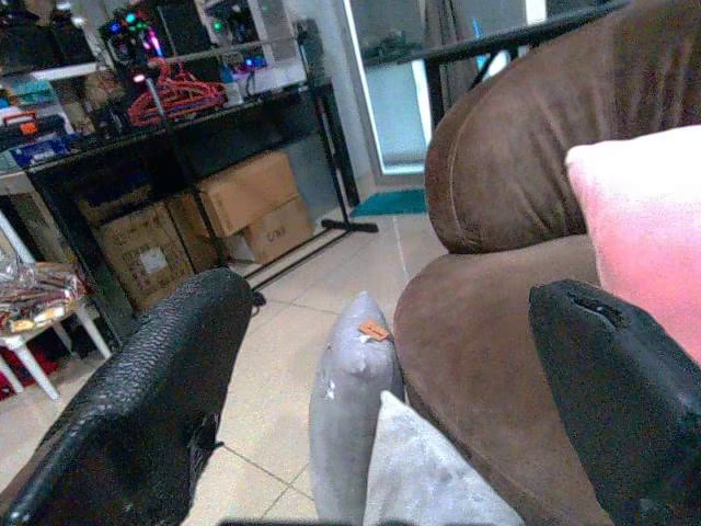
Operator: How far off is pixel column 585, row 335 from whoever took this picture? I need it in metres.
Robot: Approximately 0.079 metres
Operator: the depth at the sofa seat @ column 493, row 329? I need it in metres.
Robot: Approximately 0.558 metres
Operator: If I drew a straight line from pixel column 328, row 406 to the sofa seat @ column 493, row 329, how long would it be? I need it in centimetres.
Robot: Approximately 27.4 centimetres
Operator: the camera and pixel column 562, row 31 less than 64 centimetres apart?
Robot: No
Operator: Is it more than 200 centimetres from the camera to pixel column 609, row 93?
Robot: No
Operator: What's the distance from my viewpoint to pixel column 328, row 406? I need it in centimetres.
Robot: Approximately 66.9 centimetres
